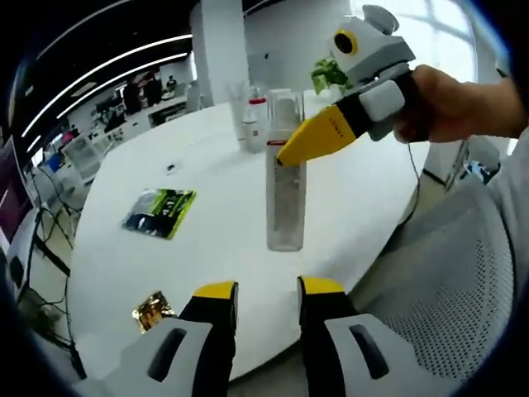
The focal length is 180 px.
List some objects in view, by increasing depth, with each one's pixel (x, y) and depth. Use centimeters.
- clear plastic bottle: [285, 186], 11.5 cm
- gold foil wrapper: [156, 308], 16.1 cm
- bottle with red cap: [255, 121], 38.0 cm
- clear plastic bottle: [253, 133], 39.2 cm
- green potted plant: [327, 74], 76.8 cm

